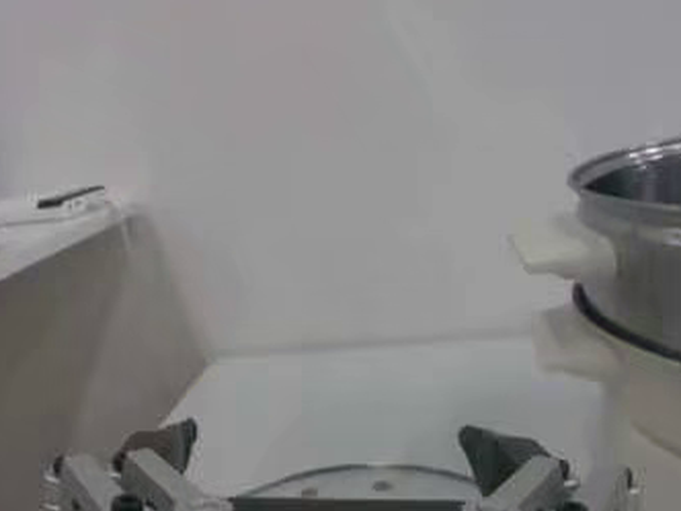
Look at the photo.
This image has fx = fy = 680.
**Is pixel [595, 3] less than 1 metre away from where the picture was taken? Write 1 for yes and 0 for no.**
1

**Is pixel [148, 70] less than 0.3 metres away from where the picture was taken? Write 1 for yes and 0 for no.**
0

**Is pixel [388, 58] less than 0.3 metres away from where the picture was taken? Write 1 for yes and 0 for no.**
0

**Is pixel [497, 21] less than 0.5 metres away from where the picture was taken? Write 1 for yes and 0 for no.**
0

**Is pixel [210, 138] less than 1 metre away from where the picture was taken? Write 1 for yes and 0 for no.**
1

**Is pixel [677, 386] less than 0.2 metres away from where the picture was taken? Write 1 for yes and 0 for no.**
0

